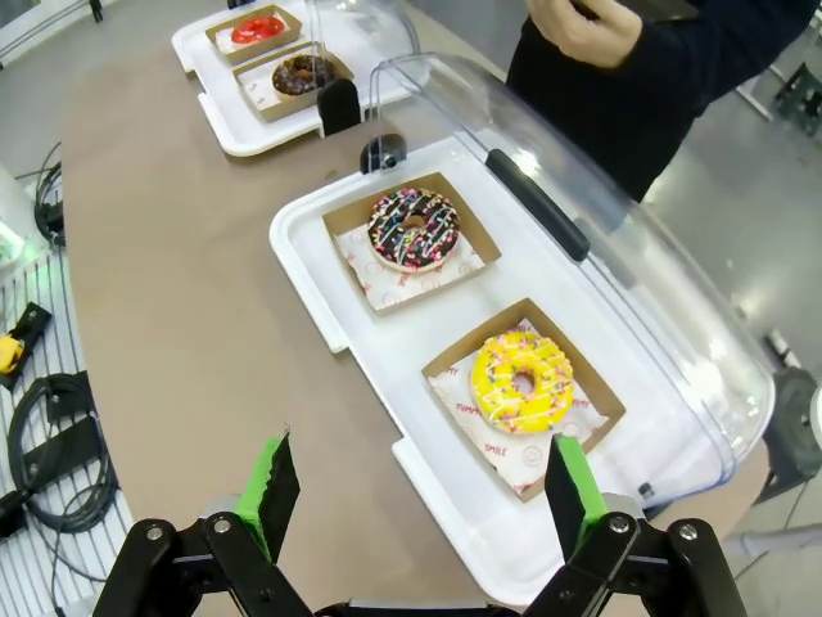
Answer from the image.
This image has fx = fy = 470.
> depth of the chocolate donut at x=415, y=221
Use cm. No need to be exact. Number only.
48
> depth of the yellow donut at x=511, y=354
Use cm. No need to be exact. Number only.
40
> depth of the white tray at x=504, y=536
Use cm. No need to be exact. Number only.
36
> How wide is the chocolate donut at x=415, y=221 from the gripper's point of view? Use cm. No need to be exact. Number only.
9
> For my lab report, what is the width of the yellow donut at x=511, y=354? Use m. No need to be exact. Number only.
0.09
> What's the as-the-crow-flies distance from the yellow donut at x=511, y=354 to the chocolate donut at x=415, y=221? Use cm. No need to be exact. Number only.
17
